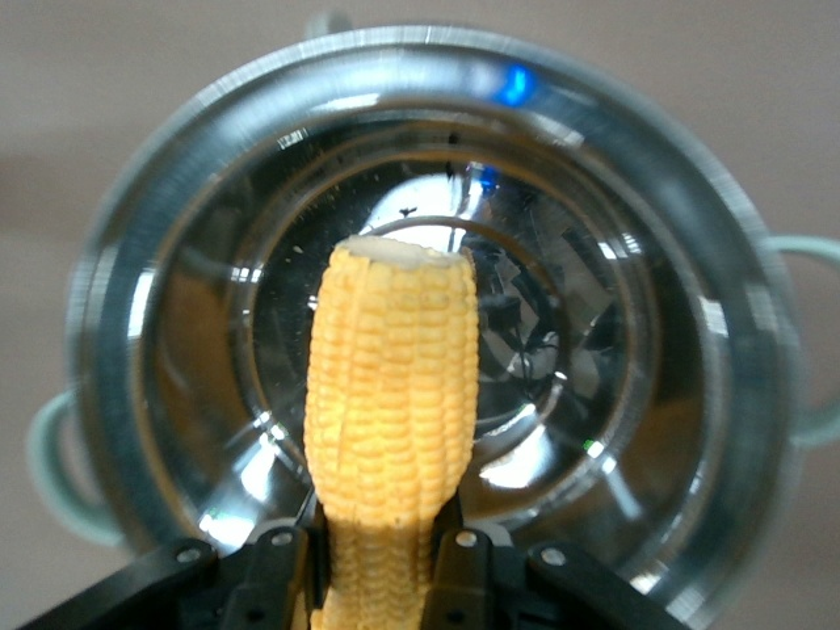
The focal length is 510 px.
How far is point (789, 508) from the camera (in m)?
0.295
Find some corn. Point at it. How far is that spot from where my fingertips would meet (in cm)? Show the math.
Where the fingertips would meet: pixel (389, 502), depth: about 16.4 cm
Corn: pixel (391, 381), depth: about 11.7 cm
Forward = object depth - fingertip depth = 11.7 - 16.4 = -4.7 cm
Right of the fingertips: about 0.4 cm
Down from the fingertips: about -4.5 cm
Total distance = sqrt(forward^2 + right^2 + down^2) = sqrt((-4.7)^2 + 0.4^2 + (-4.5)^2) = 6.5 cm
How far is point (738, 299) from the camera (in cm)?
18.9
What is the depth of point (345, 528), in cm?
12.6
